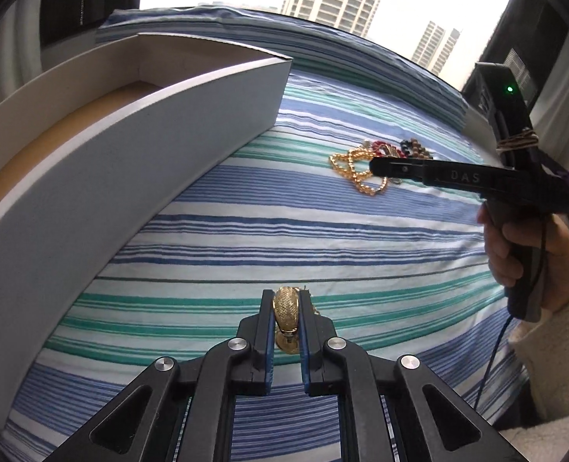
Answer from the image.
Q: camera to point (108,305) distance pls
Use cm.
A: 12.7 cm.
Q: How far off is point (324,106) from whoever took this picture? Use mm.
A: 381 mm.
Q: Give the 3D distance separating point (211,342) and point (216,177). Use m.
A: 0.148 m.
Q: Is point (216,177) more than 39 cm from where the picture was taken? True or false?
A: False.
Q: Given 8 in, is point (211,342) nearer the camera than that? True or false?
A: True.
